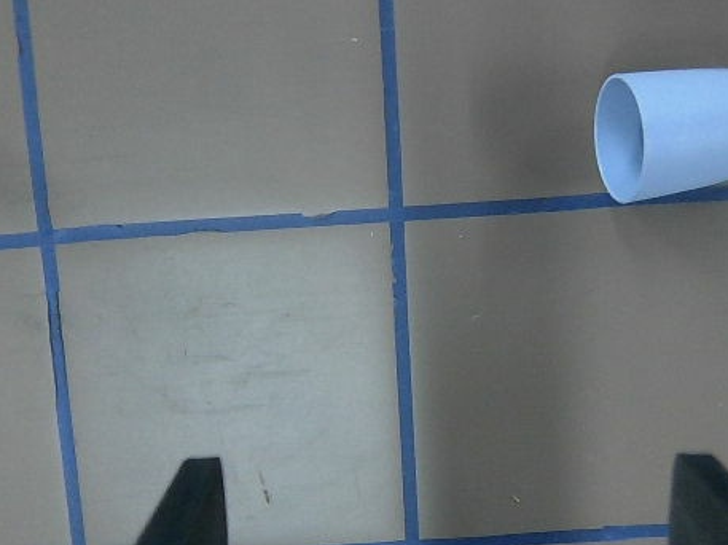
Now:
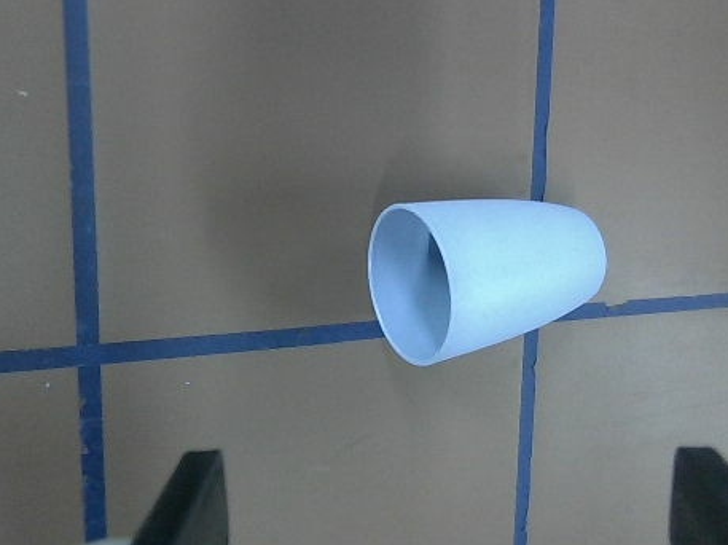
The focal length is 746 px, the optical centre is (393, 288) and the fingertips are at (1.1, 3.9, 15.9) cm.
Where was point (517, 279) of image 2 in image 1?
[710, 131]
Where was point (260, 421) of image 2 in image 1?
[519, 270]
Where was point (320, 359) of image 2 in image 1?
[564, 221]
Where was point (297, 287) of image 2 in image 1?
[542, 161]
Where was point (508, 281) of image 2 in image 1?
[704, 133]
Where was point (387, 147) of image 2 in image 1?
[611, 41]
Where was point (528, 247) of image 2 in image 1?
[720, 104]
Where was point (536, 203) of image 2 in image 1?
out of view
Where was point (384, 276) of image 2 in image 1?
[607, 143]
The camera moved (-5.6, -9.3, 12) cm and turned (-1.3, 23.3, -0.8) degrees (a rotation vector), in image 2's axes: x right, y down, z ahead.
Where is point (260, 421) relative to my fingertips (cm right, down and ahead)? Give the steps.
Same point in image 1: (519, 270)
Lens distortion: small
With the camera's turn undone = (519, 270) rotated by (1.3, -23.3, 0.8) degrees = (211, 252)
Disparity in y = 252 − 421 = -169 px
Pixels from centre = 252 − 288 = -36 px
Depth = (focal length × move down − pixels from centre × move ahead) / disparity = (746 × (-9.3) − (-36) × 12) / (-169) = (-6937.8 − (-432)) / (-169) = -6505.8 / (-169) = 38.5 cm
Right of the camera = (x − centre x) × depth / focal length = (260 − 393) × 38.5 / 746 = -6.9 cm
Down from the camera = (y − centre y) × depth / focal length = (421 − 288) × 38.5 / 746 = 6.9 cm
Offset = (right, down, depth) − fingertips = (-6.9, 6.9, 38.5) − (1.1, 3.9, 15.9) = (-8.0, 3.0, 22.6) cm
Would closing now pinch that exact spot? no
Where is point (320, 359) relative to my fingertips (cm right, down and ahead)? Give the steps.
Same point in image 1: (564, 221)
Lens distortion: small
With the camera's turn undone = (564, 221) rotated by (1.3, -23.3, 0.8) degrees = (257, 205)
Disparity in y = 205 − 359 = -154 px
Pixels from centre = 205 − 288 = -83 px
Depth = (focal length × move down − pixels from centre × move ahead) / disparity = (746 × (-9.3) − (-83) × 12) / (-154) = (-6937.8 − (-996)) / (-154) = -5941.8 / (-154) = 38.6 cm
Right of the camera = (x − centre x) × depth / focal length = (320 − 393) × 38.6 / 746 = -3.8 cm
Down from the camera = (y − centre y) × depth / focal length = (359 − 288) × 38.6 / 746 = 3.7 cm
Offset = (right, down, depth) − fingertips = (-3.8, 3.7, 38.6) − (1.1, 3.9, 15.9) = (-4.9, -0.2, 22.7) cm
Would closing now pinch that exact spot? no
